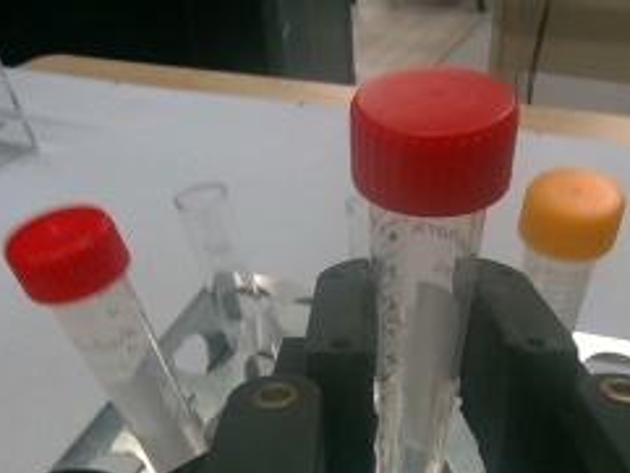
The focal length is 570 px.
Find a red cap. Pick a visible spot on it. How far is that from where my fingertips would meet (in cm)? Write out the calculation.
Where the fingertips would meet: pixel (420, 346), depth ≈ 11.2 cm
Red cap: pixel (66, 254), depth ≈ 10.6 cm
Ahead = object depth - fingertip depth = 10.6 - 11.2 = -0.6 cm
Right of the fingertips ≈ -6.7 cm
Down from the fingertips ≈ -1.7 cm
Total distance = √(ahead² + right² + down²) = √((-0.6)² + (-6.7)² + (-1.7)²) = 6.9 cm
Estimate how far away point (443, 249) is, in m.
0.073
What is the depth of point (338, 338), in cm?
7.8
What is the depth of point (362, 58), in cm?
260.7
